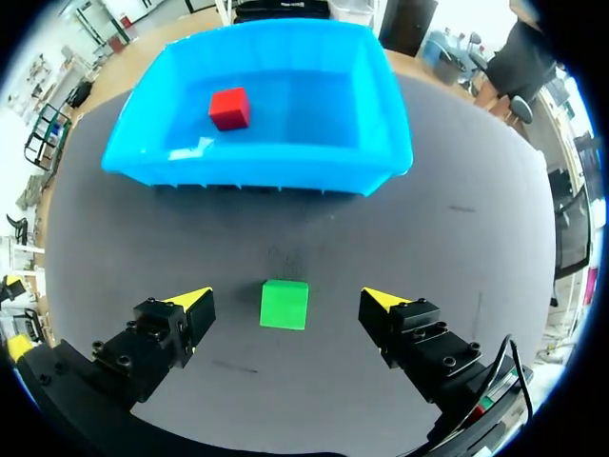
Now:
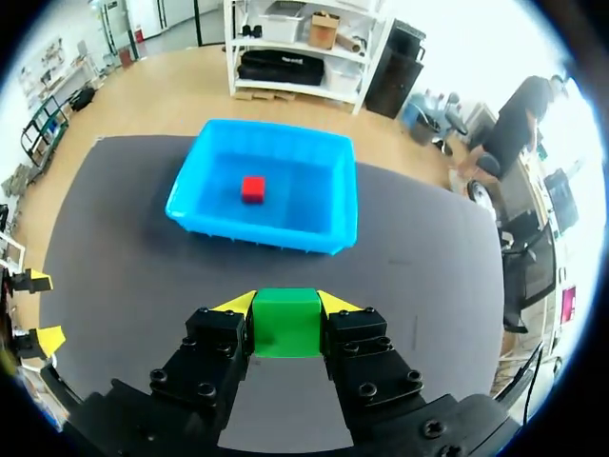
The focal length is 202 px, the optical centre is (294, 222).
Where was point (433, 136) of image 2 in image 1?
[458, 76]
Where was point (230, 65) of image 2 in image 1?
[225, 19]
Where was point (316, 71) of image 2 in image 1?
[320, 12]
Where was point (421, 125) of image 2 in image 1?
[444, 63]
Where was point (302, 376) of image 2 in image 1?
[319, 386]
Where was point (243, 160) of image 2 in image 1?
[221, 81]
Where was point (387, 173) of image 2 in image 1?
[427, 86]
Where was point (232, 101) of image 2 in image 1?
hidden
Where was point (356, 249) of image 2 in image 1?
[402, 187]
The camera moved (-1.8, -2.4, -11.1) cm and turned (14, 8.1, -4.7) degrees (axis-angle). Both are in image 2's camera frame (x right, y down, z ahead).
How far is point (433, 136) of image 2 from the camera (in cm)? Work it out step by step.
Match in image 1: (458, 76)
Lens distortion: too large to triangulate
Estimated depth ≈ 140.8 cm
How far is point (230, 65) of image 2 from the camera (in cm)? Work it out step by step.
Match in image 1: (225, 19)
Lens distortion: too large to triangulate
Estimated depth ≈ 121.5 cm
